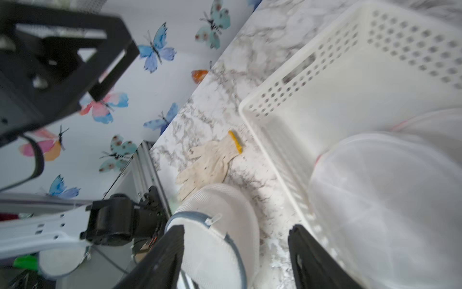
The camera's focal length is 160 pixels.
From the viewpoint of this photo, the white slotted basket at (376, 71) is 0.270 m away.
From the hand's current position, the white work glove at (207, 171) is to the left.
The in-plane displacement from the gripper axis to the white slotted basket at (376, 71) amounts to 0.238 m to the right and 0.068 m up.
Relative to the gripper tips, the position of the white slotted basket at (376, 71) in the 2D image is higher.
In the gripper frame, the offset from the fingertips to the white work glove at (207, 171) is 0.062 m to the left, 0.143 m down and 0.261 m forward.
